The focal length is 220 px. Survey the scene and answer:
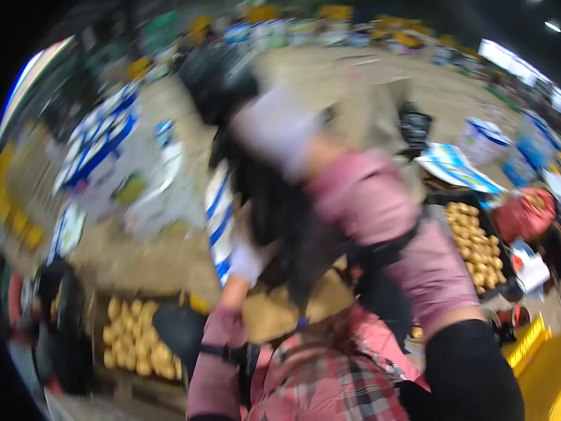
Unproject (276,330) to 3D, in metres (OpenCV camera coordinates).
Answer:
(-0.016, 0.262, 0.421)

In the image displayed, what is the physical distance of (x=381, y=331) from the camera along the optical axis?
0.400 meters

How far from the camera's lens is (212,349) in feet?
1.038

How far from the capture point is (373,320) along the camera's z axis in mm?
415

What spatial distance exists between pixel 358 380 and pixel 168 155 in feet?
3.800

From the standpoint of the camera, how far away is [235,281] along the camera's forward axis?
40.0cm

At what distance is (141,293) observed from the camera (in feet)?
2.386

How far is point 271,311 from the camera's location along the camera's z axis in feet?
1.525

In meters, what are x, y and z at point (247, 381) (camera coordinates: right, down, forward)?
(-0.085, 0.354, 0.344)

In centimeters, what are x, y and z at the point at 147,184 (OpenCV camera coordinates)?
(-56.7, -11.9, 78.4)

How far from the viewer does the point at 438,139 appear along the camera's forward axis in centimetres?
145.7

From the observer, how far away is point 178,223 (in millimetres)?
1009

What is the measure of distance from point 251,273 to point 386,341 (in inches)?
13.83

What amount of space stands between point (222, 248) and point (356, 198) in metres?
0.500

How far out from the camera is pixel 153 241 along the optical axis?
0.995 metres
